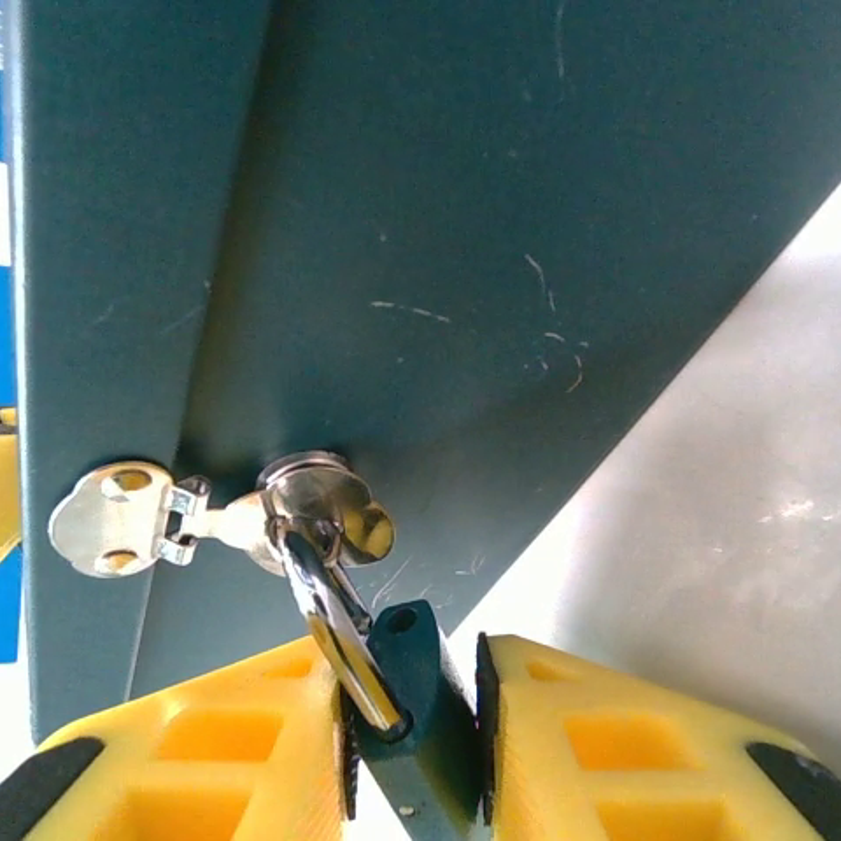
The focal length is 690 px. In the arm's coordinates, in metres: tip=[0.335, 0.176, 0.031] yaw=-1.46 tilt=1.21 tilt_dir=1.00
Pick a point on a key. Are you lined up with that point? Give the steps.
Key: pixel (116, 521)
Spot straight below the gripper: (574, 653)
Offset right in the image ≈ 0.002 m
Offset up in the image ≈ 0.019 m
Image right, in the arm's axes = (cos(yaw), sin(yaw)) = (cos(-1.46), sin(-1.46)) = (0.111, -0.994)
Image up, in the arm's axes = (-sin(yaw), cos(yaw)) = (0.994, 0.111)
Move = offset right * image right + offset up * image up = 0.002 * (0.111, -0.994) + 0.019 * (0.994, 0.111) = (0.019, 0.000) m
Goal = tip + move = (0.335, 0.176) + (0.019, 0.000) = (0.354, 0.176) m
Length of the move = sqrt(0.019^2 + 0.000^2) = 0.019 m
Lined up (within 0.02 m)? 0.019 < 0.02, so yes
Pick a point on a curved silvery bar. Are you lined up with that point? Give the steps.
Curved silvery bar: pixel (351, 657)
Spot straight below the gripper: (574, 653)
Offset right in the image ≈ 0.017 m (measured parallel to the ground, though from here the point appears left of the landing spot)
Offset up in the image ≈ 0.005 m
Image right, in the arm's axes = (cos(yaw), sin(yaw)) = (cos(-1.46), sin(-1.46)) = (0.111, -0.994)
Image up, in the arm's axes = (-sin(yaw), cos(yaw)) = (0.994, 0.111)
Move = offset right * image right + offset up * image up = 0.017 * (0.111, -0.994) + 0.005 * (0.994, 0.111) = (0.007, -0.016) m
Goal = tip + move = (0.335, 0.176) + (0.007, -0.016) = (0.342, 0.160) m
Length of the move = sqrt(0.007^2 + (-0.016)^2) = 0.017 m
Lined up (within 0.02 m)? 0.017 < 0.02, so yes
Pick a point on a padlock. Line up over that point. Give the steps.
Padlock: pixel (424, 698)
Spot straight below the gripper: (574, 653)
Offset right in the image ≈ 0.015 m (measured parallel to the ground, though from here the point appears left of the landing spot)
Offset up in the image ≈ -0.001 m
Image right, in the arm's axes = (cos(yaw), sin(yaw)) = (cos(-1.46), sin(-1.46)) = (0.111, -0.994)
Image up, in the arm's axes = (-sin(yaw), cos(yaw)) = (0.994, 0.111)
Move = offset right * image right + offset up * image up = 0.015 * (0.111, -0.994) + (-0.001) * (0.994, 0.111) = (0.001, -0.015) m
Goal = tip + move = (0.335, 0.176) + (0.001, -0.015) = (0.336, 0.161) m
Length of the move = sqrt(0.001^2 + (-0.015)^2) = 0.015 m
Lined up to begin with (within 0.02 m)? 0.015 < 0.02, so yes
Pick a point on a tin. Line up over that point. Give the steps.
Tin: pixel (470, 263)
Spot straight below the gripper: (574, 653)
Offset right in the image ≈ 0.034 m (measured parallel to the ground, though from here the point appears left of the landing spot)
Offset up in the image ≈ 0.044 m
Image right, in the arm's axes = (cos(yaw), sin(yaw)) = (cos(-1.46), sin(-1.46)) = (0.111, -0.994)
Image up, in the arm's axes = (-sin(yaw), cos(yaw)) = (0.994, 0.111)
Move = offset right * image right + offset up * image up = 0.034 * (0.111, -0.994) + 0.044 * (0.994, 0.111) = (0.048, -0.029) m
Goal = tip + move = (0.335, 0.176) + (0.048, -0.029) = (0.383, 0.147) m
Length of the move = sqrt(0.048^2 + (-0.029)^2) = 0.056 m
Lined up to begin with (within 0.02 m)? 0.056 >= 0.02, so no
